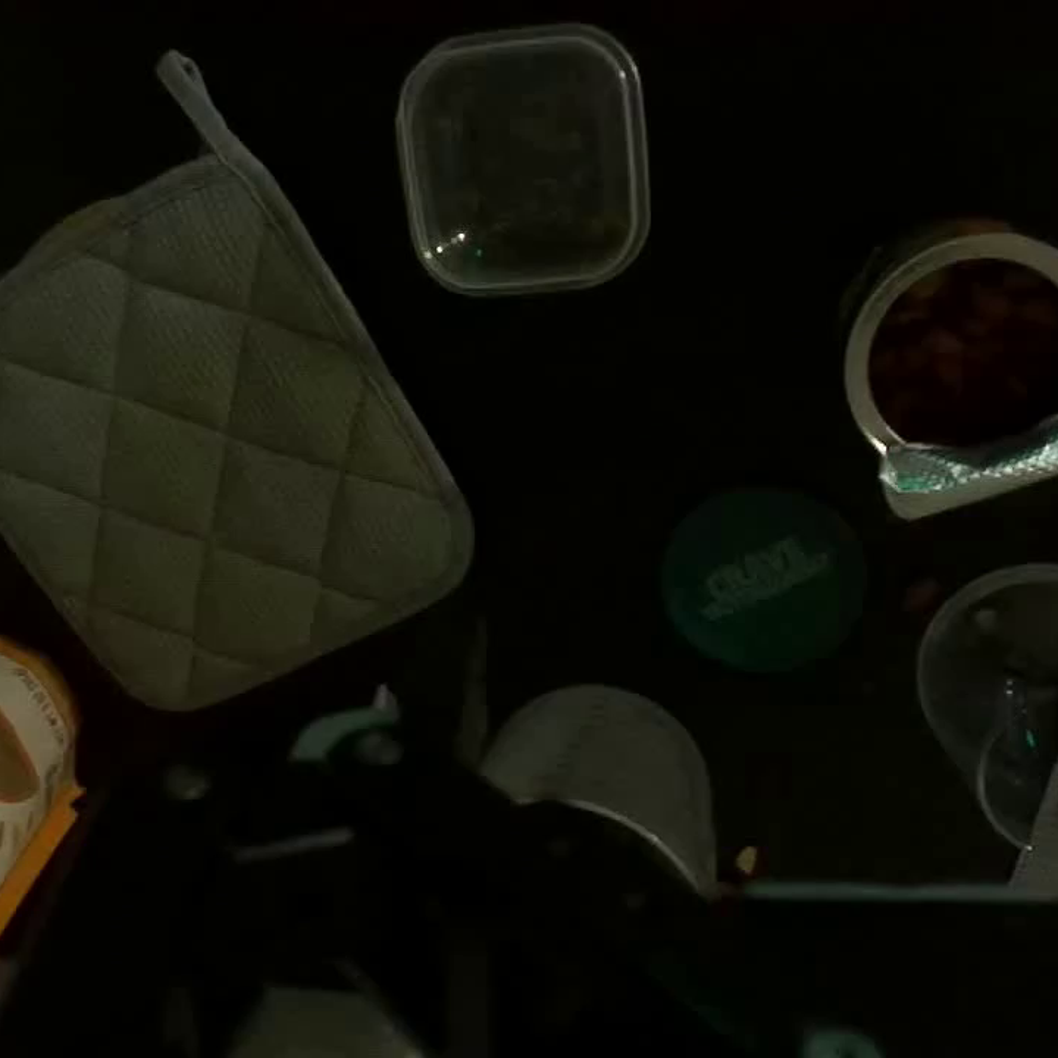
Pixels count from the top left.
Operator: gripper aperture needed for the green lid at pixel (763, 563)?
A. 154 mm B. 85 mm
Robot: B
